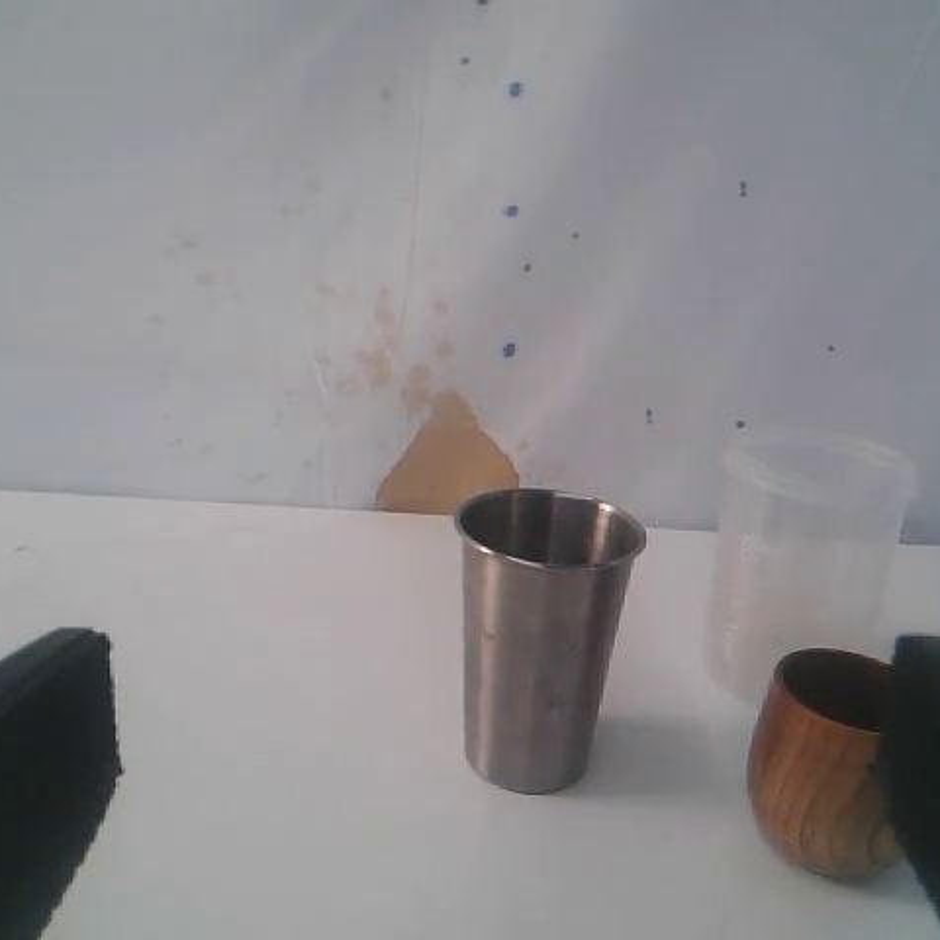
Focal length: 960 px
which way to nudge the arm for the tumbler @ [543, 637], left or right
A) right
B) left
A
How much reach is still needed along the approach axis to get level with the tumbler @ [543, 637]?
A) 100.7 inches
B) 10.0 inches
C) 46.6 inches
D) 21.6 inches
B
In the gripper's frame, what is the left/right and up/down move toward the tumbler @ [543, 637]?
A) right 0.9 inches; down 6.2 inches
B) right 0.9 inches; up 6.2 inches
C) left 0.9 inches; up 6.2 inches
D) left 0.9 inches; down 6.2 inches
A
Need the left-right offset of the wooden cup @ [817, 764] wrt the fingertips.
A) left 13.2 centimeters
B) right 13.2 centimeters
B
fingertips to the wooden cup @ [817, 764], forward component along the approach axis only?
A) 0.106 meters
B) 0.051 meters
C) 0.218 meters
C
